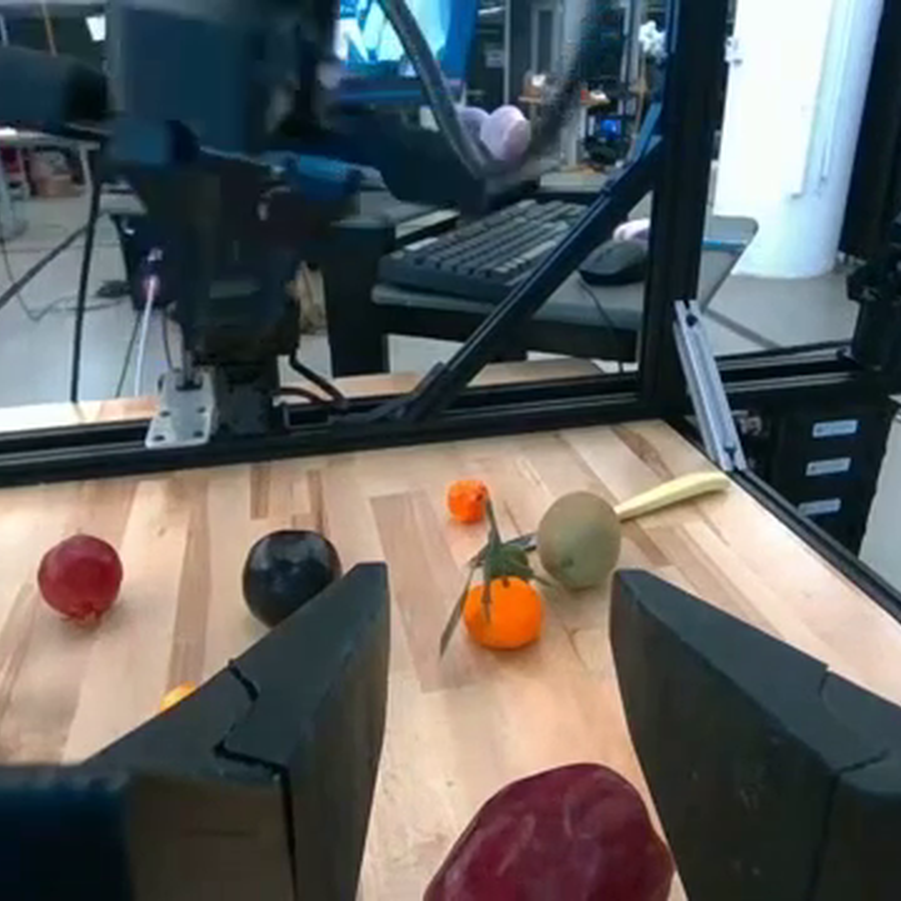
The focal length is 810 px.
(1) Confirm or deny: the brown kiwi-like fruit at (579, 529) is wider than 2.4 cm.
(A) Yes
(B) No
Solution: A
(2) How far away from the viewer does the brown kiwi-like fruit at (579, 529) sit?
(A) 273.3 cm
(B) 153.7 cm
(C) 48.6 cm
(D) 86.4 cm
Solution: C
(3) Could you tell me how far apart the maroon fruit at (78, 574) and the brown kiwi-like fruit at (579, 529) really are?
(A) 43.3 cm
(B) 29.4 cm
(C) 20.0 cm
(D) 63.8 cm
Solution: B
